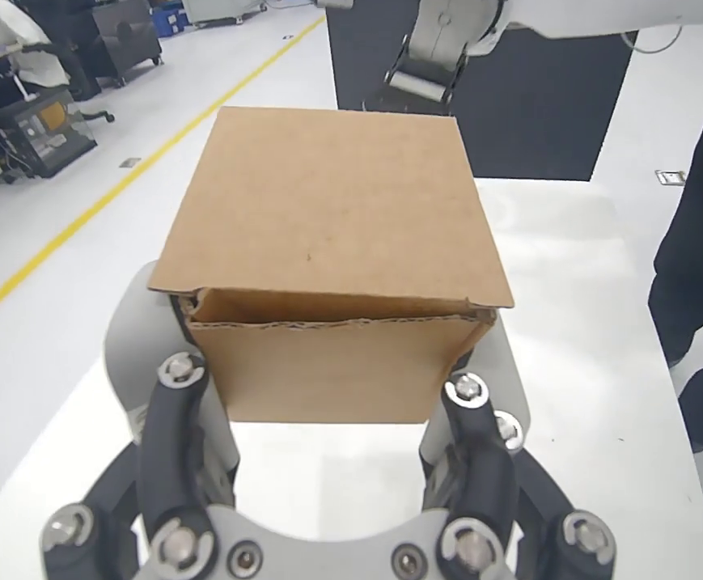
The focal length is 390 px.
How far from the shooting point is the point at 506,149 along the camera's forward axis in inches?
44.73

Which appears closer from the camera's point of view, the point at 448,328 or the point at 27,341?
the point at 448,328

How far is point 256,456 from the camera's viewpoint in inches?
13.56

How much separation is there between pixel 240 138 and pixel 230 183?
2.2 centimetres

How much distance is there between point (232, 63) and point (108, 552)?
454.3 cm

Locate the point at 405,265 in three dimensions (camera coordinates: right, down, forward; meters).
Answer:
(0.013, -0.006, 0.095)

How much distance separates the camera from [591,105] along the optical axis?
994mm

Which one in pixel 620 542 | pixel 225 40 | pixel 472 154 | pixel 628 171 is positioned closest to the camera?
pixel 620 542

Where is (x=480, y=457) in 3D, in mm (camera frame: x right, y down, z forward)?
(26, 34, 78)

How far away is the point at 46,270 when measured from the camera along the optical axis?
66.49 inches

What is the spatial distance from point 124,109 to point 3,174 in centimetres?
121.7

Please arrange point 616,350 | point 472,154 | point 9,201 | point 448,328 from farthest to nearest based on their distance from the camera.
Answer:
point 9,201, point 472,154, point 616,350, point 448,328

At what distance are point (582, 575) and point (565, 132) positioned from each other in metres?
1.226

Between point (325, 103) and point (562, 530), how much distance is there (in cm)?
302.0

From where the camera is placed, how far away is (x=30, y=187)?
2346mm

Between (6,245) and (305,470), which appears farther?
(6,245)

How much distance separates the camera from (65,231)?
1907mm

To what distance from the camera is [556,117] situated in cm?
103.9

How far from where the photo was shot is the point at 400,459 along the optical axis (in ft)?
1.090

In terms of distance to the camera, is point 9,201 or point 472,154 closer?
point 472,154

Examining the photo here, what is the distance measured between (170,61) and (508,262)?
16.609 feet

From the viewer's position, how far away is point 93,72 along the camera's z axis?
3489 mm

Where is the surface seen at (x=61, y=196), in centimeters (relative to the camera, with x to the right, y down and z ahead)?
(-176.7, -57.3, 219.7)
